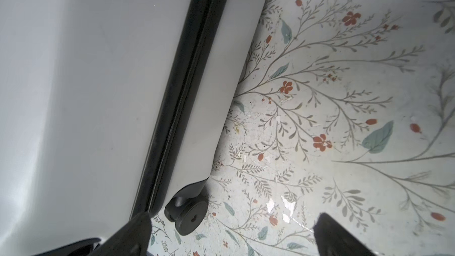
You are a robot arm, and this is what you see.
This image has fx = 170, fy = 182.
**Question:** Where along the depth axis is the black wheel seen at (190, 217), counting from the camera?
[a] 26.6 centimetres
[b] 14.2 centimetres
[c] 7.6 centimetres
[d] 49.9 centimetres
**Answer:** a

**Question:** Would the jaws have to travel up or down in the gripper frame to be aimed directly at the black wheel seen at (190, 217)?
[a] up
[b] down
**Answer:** b

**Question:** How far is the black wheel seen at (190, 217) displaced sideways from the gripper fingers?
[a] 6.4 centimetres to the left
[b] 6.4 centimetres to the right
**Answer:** a

